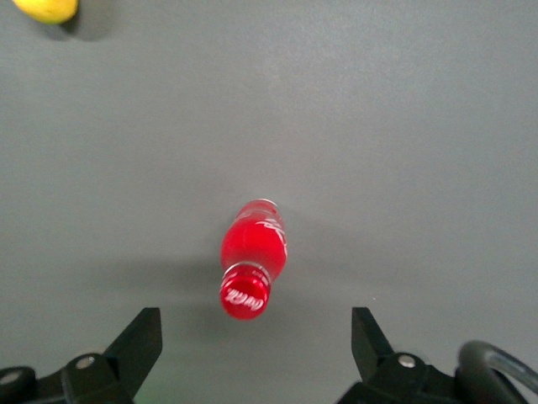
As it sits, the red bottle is 191 millimeters tall.
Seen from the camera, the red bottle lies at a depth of 206 millimeters.
